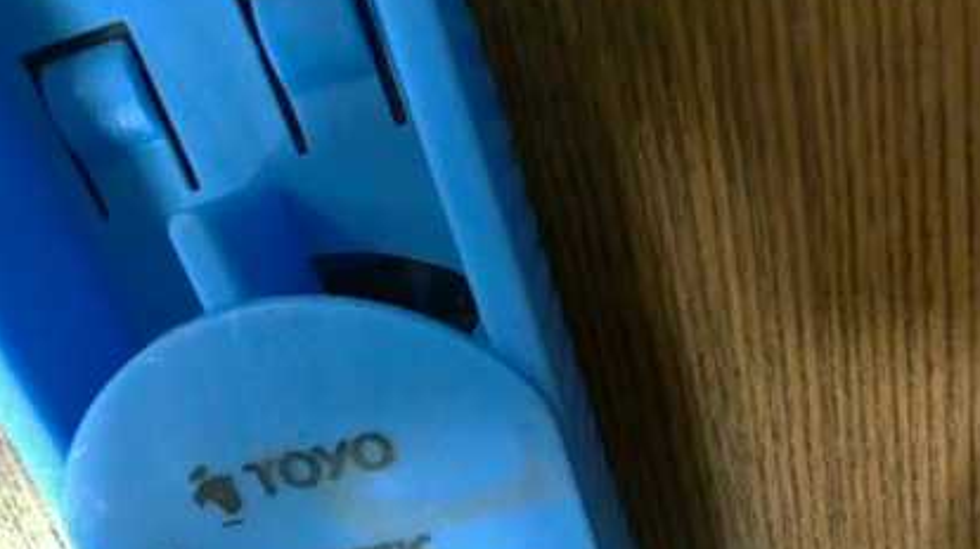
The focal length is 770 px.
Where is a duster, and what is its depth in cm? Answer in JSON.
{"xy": [339, 476], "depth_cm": 7.0}
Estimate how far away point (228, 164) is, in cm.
7.9
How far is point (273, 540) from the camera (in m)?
0.073
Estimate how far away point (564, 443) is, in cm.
7.1
